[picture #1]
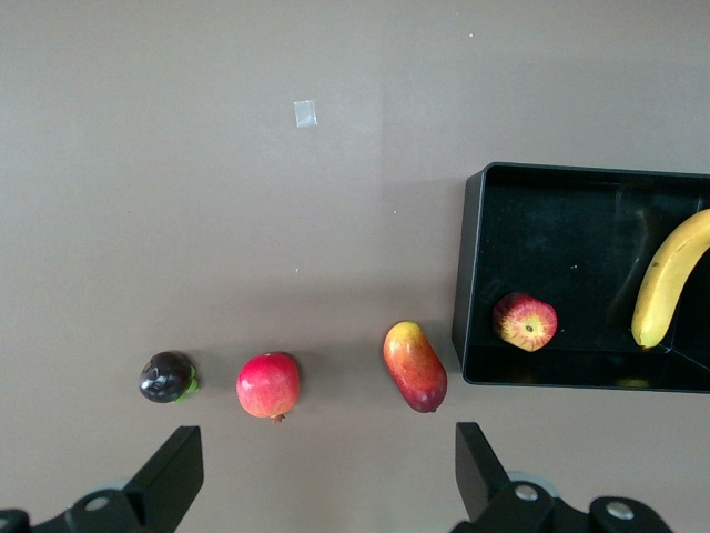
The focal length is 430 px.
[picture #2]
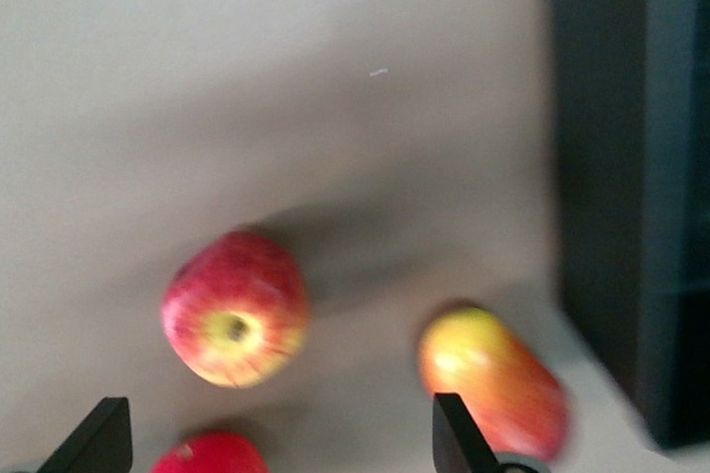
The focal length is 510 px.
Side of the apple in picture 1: right.
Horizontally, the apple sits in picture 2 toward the left.
